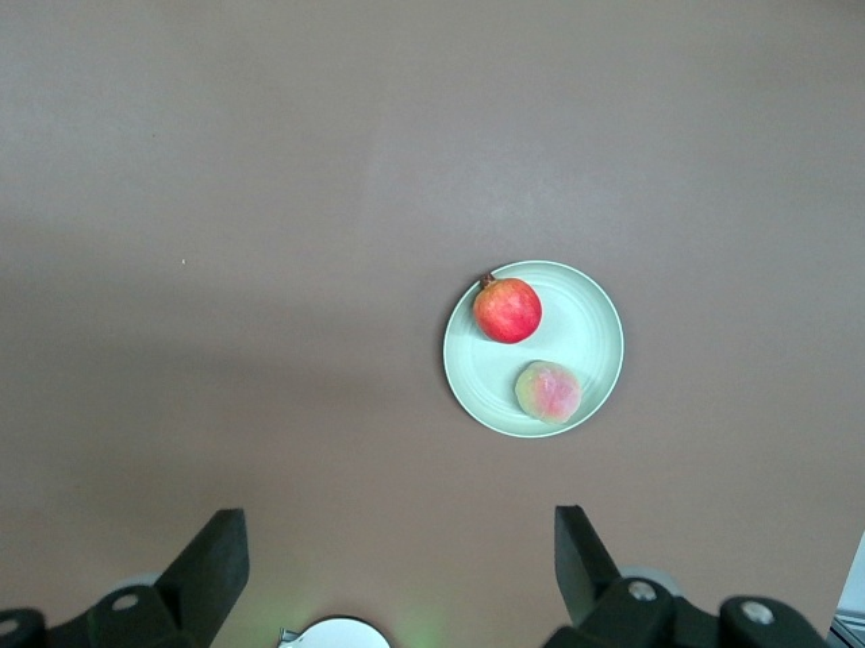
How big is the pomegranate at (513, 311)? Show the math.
Real size ≈ 7.9 cm
Opposite edges: (473, 304), (541, 316)
Size in pixels = sqrt((541 - 473)^2 + (316 - 304)^2) = 69 px
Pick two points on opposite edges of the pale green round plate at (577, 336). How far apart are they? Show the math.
Real size ≈ 22.6 cm
Opposite edges: (443, 348), (623, 348)
Size in pixels = 623 - 443 = 180 px
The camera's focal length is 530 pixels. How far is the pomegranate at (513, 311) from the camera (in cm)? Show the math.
Depth = focal length * real size / size in pixels = 530 * 7.9 / 69 = 60.7 cm
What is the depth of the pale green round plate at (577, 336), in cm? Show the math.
Depth = focal length * real size / size in pixels = 530 * 22.6 / 180 = 66.5 cm
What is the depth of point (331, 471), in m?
0.69
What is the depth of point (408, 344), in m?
0.67
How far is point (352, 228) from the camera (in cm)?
64.6
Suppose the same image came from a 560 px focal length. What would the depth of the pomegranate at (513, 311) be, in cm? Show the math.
Depth = focal length * real size / size in pixels = 560 * 7.9 / 69 = 64.1 cm
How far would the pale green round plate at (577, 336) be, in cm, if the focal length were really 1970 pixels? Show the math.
Depth = focal length * real size / size in pixels = 1970 * 22.6 / 180 = 247.3 cm
